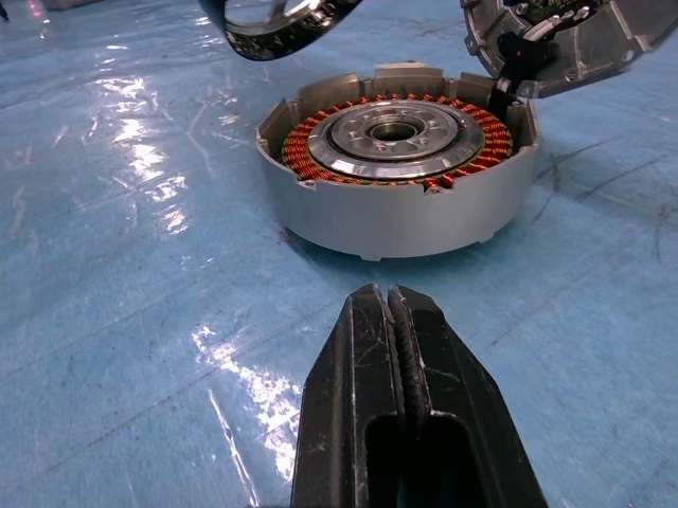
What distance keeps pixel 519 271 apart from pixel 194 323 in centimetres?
10.0

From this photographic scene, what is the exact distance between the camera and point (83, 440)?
4.05 inches

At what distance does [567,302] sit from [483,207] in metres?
0.035

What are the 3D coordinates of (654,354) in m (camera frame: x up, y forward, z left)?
(-0.023, 0.103, -0.079)

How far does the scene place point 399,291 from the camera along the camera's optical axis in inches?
3.64

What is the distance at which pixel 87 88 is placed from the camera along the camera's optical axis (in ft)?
1.057

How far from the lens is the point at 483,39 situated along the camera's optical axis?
15.8cm

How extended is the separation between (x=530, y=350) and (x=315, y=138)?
9.8 cm

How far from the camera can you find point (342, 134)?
0.491ft

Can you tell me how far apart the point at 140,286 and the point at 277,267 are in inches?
1.86

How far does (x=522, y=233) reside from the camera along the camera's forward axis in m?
0.141

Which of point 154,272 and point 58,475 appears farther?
point 154,272

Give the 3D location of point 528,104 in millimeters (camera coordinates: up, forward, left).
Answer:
(53, 142, -66)

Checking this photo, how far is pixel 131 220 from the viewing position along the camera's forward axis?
17.3cm

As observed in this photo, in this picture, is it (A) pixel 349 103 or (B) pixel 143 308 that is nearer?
(B) pixel 143 308

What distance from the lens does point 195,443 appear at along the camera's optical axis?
0.099m

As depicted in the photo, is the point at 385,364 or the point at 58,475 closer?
the point at 385,364
